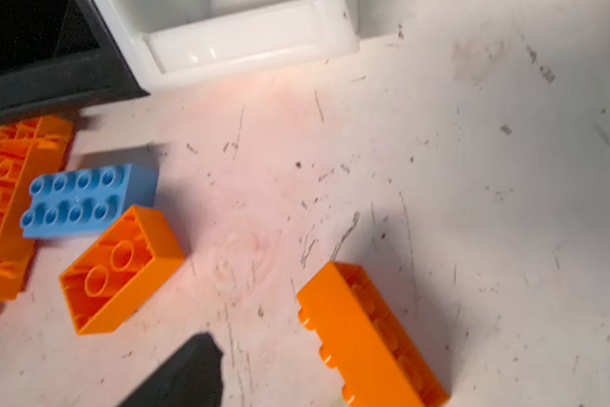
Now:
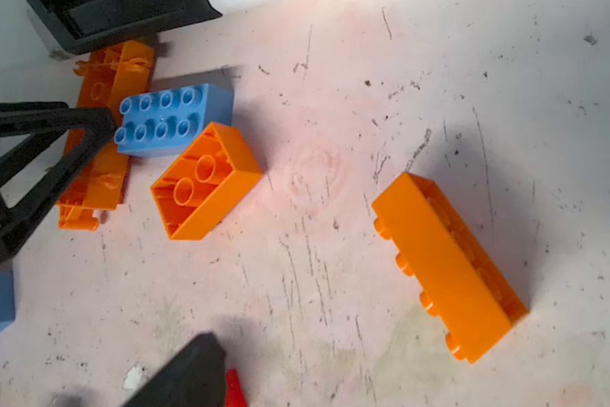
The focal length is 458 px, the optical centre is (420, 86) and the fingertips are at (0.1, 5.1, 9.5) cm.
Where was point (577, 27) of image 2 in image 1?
[494, 117]
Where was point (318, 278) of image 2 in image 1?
[240, 371]
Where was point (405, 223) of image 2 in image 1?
[329, 312]
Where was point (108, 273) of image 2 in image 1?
[0, 373]
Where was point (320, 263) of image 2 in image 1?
[242, 354]
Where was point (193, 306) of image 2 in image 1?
out of view
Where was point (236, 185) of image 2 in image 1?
[156, 272]
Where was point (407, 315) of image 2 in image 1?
out of view
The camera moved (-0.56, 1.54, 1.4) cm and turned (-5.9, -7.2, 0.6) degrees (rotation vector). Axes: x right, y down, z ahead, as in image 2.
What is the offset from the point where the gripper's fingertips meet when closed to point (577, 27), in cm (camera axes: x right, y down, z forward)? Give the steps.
Match in image 1: (494, 117)
Lens distortion: small, but non-square pixels can throw off triangulation
Depth ≈ 20.2 cm
Right of the camera ≈ 6.9 cm
Down from the camera ≈ -2.4 cm
Offset = (right, down, depth) − fingertips = (6.9, -2.4, 20.2) − (0.1, 5.1, 9.5) = (6.8, -7.5, 10.7) cm
Between the fingers? no
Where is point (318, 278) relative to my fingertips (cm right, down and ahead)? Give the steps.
Match in image 1: (240, 371)
Lens distortion: small, but non-square pixels can throw off triangulation
Depth ≈ 21.7 cm
Right of the camera ≈ -4.8 cm
Down from the camera ≈ 8.5 cm
Offset = (right, down, depth) − fingertips = (-4.8, 8.5, 21.7) − (0.1, 5.1, 9.5) = (-4.9, 3.4, 12.2) cm
Between the fingers? no
